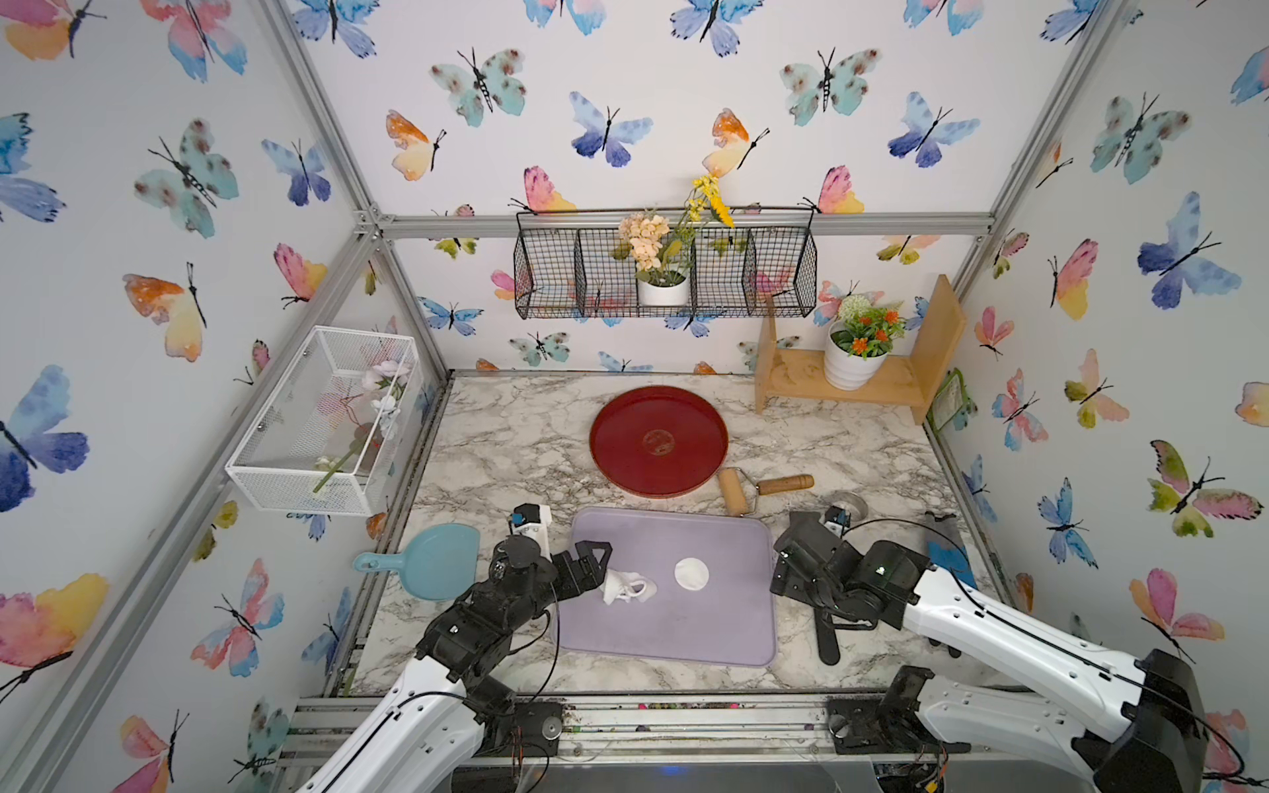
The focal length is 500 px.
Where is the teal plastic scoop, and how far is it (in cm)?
(435, 562), 92.1 cm
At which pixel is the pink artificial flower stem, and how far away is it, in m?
(386, 410), 0.717 m
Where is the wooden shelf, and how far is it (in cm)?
(800, 376), 113.0 cm
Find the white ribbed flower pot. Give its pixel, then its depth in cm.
(844, 371), 105.9 cm
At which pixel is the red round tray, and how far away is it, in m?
(656, 441), 1.105 m
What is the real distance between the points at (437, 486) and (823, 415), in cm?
86.5
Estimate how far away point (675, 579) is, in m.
0.900
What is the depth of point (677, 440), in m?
1.102
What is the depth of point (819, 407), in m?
1.174
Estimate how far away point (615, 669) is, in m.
0.812
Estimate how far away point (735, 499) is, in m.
0.990
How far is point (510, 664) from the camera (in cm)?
81.6
